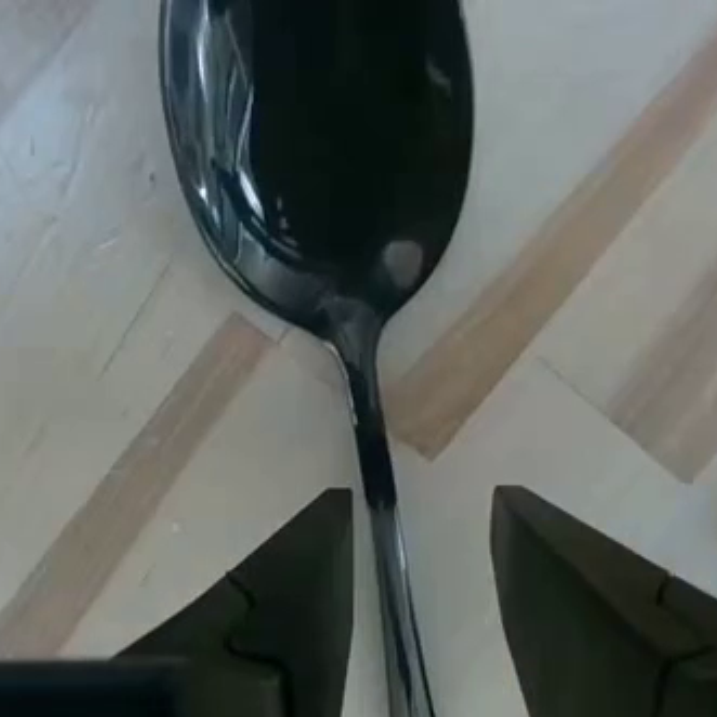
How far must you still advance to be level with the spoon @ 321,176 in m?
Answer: 0.013 m
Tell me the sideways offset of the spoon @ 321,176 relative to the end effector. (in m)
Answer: 0.017 m left
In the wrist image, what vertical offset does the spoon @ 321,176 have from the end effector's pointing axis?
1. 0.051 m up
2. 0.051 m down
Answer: 1
